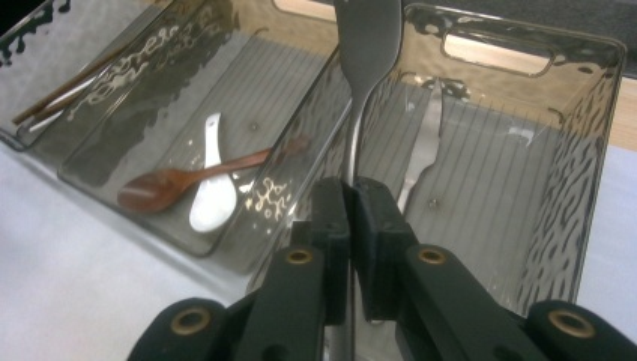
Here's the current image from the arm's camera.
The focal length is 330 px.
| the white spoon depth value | 28.5 cm |
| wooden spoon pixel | <187, 179> |
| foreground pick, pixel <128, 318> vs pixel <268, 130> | pixel <128, 318> |
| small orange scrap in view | no |
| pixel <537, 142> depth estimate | 27.8 cm |
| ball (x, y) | can't see any ball |
